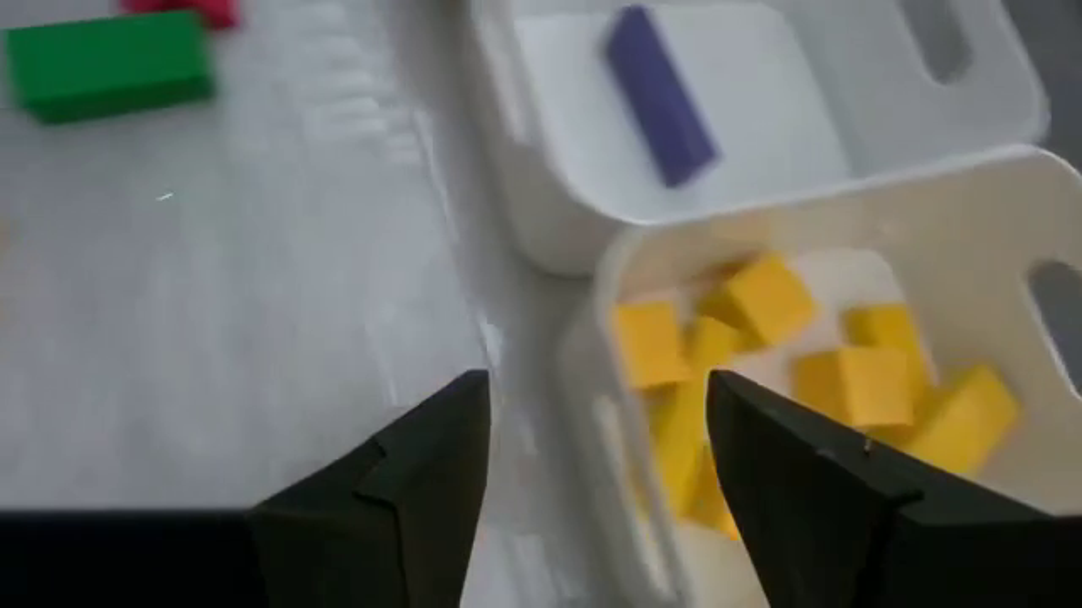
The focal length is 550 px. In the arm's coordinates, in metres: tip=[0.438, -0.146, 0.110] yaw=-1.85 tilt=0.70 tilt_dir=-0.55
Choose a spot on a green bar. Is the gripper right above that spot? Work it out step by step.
Green bar: pixel (125, 65)
Spot straight below the gripper: (504, 435)
Gap right in the picture ~ -0.142 m
Gap up in the picture ~ 0.125 m
Picture right, in the arm's axes = (cos(yaw), sin(yaw)) = (cos(-1.85), sin(-1.85)) = (-0.276, -0.961)
Picture up, in the arm's axes = (-sin(yaw), cos(yaw)) = (0.961, -0.276)
Move = gap right * picture right + gap up * picture up = -0.142 * (-0.276, -0.961) + 0.125 * (0.961, -0.276) = (0.159, 0.102) m
New position = tip + move = (0.438, -0.146) + (0.159, 0.102) = (0.597, -0.044) m
Distance to move = sqrt(0.159**2 + 0.102**2) = 0.189 m
Lined up (within 0.02 m)? 0.189 >= 0.02, so no
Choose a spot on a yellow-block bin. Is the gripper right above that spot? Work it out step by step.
Yellow-block bin: pixel (761, 301)
Spot straight below the gripper: (504, 435)
Gap right in the picture ~ 0.094 m
Gap up in the picture ~ 0.050 m
Picture right, in the arm's axes = (cos(yaw), sin(yaw)) = (cos(-1.85), sin(-1.85)) = (-0.276, -0.961)
Picture up, in the arm's axes = (-sin(yaw), cos(yaw)) = (0.961, -0.276)
Move = gap right * picture right + gap up * picture up = 0.094 * (-0.276, -0.961) + 0.050 * (0.961, -0.276) = (0.022, -0.104) m
New position = tip + move = (0.438, -0.146) + (0.022, -0.104) = (0.460, -0.250) m
Distance to move = sqrt(0.022**2 + (-0.104)**2) = 0.106 m
Lined up (within 0.02 m)? 0.106 >= 0.02, so no
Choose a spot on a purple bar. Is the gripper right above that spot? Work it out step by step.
Purple bar: pixel (670, 125)
Spot straight below the gripper: (504, 435)
Gap right in the picture ~ 0.065 m
Gap up in the picture ~ 0.127 m
Picture right, in the arm's axes = (cos(yaw), sin(yaw)) = (cos(-1.85), sin(-1.85)) = (-0.276, -0.961)
Picture up, in the arm's axes = (-sin(yaw), cos(yaw)) = (0.961, -0.276)
Move = gap right * picture right + gap up * picture up = 0.065 * (-0.276, -0.961) + 0.127 * (0.961, -0.276) = (0.104, -0.098) m
New position = tip + move = (0.438, -0.146) + (0.104, -0.098) = (0.542, -0.244) m
Distance to move = sqrt(0.104**2 + (-0.098)**2) = 0.143 m
Lined up (within 0.02 m)? 0.143 >= 0.02, so no
